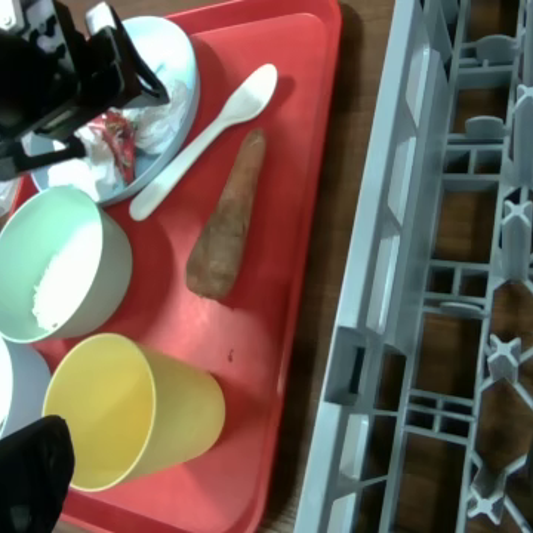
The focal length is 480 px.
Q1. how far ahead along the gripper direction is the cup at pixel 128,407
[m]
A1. Something like 0.159 m.

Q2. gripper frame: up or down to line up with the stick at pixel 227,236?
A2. You'd move down.

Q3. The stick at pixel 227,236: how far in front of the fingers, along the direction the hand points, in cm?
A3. Still 21.9 cm.

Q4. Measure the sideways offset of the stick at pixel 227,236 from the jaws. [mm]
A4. My estimate is 49 mm to the left.

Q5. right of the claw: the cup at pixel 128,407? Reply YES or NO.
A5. NO

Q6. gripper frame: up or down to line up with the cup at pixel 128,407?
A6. The gripper should go down.

